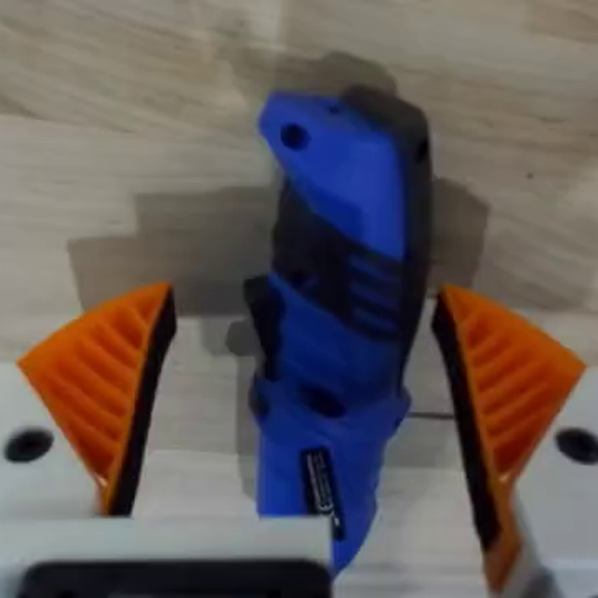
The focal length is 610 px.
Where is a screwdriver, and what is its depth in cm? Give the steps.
Position in the image: (331, 316)
Opposite edges: (255, 323), (412, 335)
Span in pixels = √((412 − 255)² + (335 − 323)²) = 157 px
Physical span ≈ 5.1 cm
Depth = focal length × physical span ÷ span in pixels = 610 × 5.1 ÷ 157 = 19.8 cm
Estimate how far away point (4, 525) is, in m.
0.11
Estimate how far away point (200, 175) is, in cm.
17.2
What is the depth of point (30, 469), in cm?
11.7
